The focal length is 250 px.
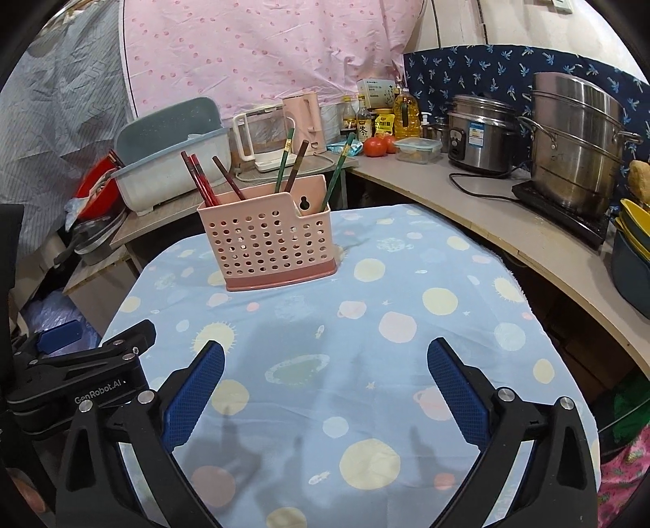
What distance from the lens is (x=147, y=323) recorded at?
0.463ft

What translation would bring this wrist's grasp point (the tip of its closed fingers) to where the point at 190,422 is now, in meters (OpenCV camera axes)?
(-0.049, 0.016, -0.062)

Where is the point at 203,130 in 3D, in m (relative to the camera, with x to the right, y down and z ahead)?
(-0.451, -0.522, 0.733)

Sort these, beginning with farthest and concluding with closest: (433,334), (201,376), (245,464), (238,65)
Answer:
(238,65), (433,334), (245,464), (201,376)

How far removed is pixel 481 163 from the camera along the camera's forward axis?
63.8 centimetres

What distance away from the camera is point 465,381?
0.226ft

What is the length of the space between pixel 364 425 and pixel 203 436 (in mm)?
170

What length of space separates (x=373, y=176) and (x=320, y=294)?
466mm

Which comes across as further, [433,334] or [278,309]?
[278,309]

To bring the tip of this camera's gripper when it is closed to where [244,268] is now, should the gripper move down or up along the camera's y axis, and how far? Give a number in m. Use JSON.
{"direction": "up", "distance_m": 0.044}

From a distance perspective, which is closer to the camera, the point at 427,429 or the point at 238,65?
the point at 427,429

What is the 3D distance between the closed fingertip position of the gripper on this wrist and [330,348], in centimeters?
16.8

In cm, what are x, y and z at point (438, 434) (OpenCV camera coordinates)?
(10.6, 15.3, 18.7)

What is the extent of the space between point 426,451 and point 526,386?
0.472 ft

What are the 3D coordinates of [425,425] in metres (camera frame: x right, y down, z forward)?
(0.095, 0.147, 0.198)

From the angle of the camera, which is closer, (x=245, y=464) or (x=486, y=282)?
(x=245, y=464)

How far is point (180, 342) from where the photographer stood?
0.311 metres

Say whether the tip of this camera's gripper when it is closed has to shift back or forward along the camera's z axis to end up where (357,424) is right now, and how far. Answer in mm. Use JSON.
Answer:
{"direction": "forward", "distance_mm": 81}

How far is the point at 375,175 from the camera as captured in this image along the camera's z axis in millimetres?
694

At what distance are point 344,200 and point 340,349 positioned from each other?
2.246 feet

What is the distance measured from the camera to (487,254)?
1.329 feet

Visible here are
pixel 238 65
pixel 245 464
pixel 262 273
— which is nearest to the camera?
pixel 245 464

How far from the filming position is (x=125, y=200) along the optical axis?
0.589 m

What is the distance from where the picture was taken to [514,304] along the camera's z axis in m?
0.298

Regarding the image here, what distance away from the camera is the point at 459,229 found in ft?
1.581

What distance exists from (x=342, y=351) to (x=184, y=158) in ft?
1.204

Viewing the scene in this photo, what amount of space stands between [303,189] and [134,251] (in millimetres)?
621
